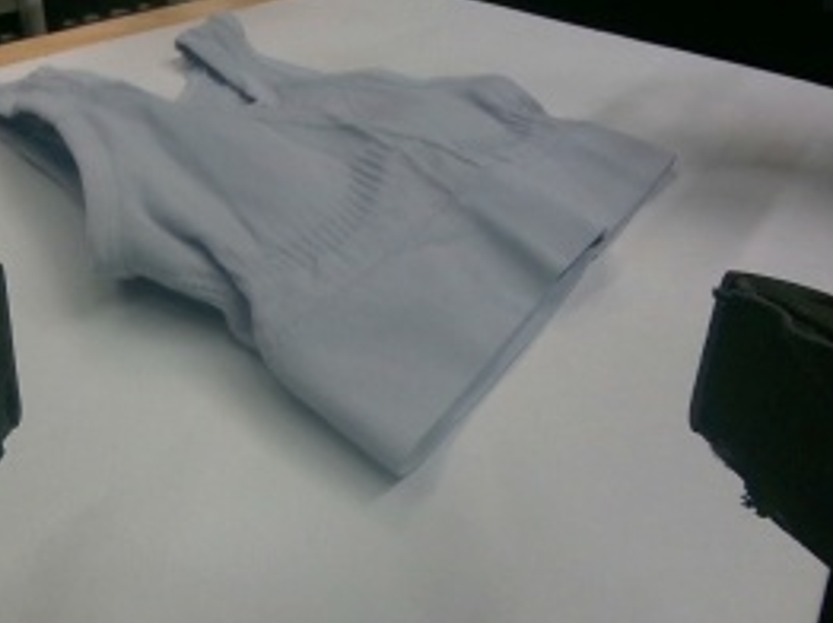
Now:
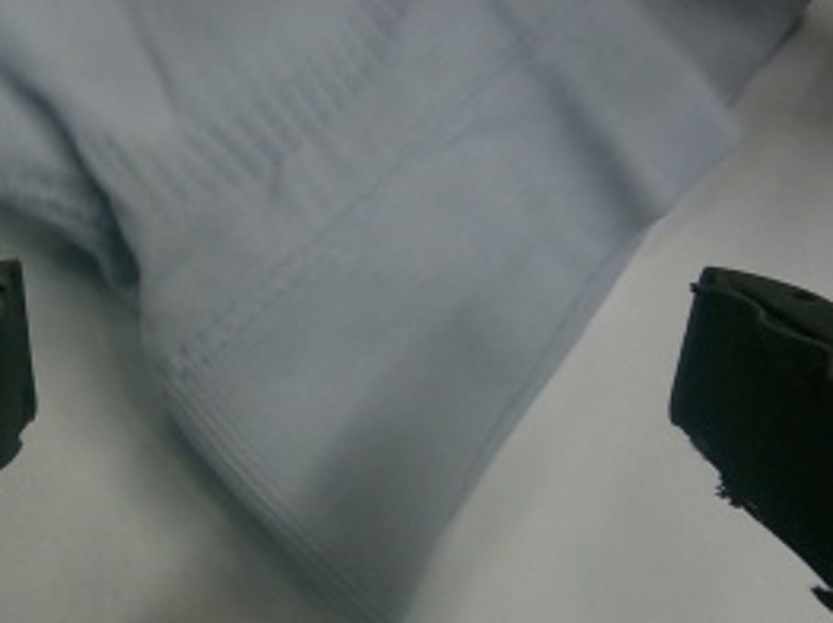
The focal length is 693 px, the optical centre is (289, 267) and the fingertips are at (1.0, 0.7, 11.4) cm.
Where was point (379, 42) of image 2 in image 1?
[365, 206]
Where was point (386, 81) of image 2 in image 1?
[372, 222]
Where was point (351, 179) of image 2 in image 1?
[358, 265]
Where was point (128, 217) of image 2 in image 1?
[242, 281]
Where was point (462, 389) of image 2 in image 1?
[442, 364]
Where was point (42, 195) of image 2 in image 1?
[198, 283]
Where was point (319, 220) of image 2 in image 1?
[342, 283]
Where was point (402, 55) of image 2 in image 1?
[379, 210]
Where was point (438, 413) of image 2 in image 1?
[427, 374]
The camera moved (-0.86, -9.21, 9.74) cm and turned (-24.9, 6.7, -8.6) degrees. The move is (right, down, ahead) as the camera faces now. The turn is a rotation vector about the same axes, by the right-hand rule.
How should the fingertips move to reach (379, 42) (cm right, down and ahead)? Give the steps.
Match in image 1: (365, 206)
Lens distortion: small
Corrected for the turn = (365, 206) rotated by (24.9, -6.7, 8.6) degrees = (322, -121)
Parallax in y = -121 − 42 = -163 px
Pixels from centre = -121 − 267 = -388 px
Depth = (focal length × move down − pixels from centre × move ahead) ÷ parallax = (693 × (-9.21) − (-388) × 9.74) ÷ (-163) = (-6382.53 − (-3779.12)) ÷ (-163) = -2603.41 ÷ (-163) = 16.0 cm
Right of the camera = (x − centre x) × depth ÷ focal length = (379 − 289) × 16.0 ÷ 693 = 2.1 cm
Down from the camera = (y − centre y) × depth ÷ focal length = (42 − 267) × 16.0 ÷ 693 = -5.2 cm
From the fingertips = (right, down, depth) − fingertips = (2.1, -5.2, 16.0) − (1.0, 0.7, 11.4) = (1.1, -5.9, 4.6) cm
Is that point where the fingertips would close? no
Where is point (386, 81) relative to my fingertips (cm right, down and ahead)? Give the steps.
Match in image 1: (372, 222)
Lens distortion: small
Corrected for the turn = (372, 222) rotated by (24.9, -6.7, 8.6) degrees = (326, -99)
Parallax in y = -99 − 81 = -180 px
Pixels from centre = -99 − 267 = -366 px
Depth = (focal length × move down − pixels from centre × move ahead) ÷ parallax = (693 × (-9.21) − (-366) × 9.74) ÷ (-180) = (-6382.53 − (-3564.84)) ÷ (-180) = -2817.69 ÷ (-180) = 15.7 cm
Right of the camera = (x − centre x) × depth ÷ focal length = (386 − 289) × 15.7 ÷ 693 = 2.2 cm
Down from the camera = (y − centre y) × depth ÷ focal length = (81 − 267) × 15.7 ÷ 693 = -4.2 cm
From the fingertips = (right, down, depth) − fingertips = (2.2, -4.2, 15.7) − (1.0, 0.7, 11.4) = (1.2, -4.9, 4.3) cm
Is that point where the fingertips would close? no
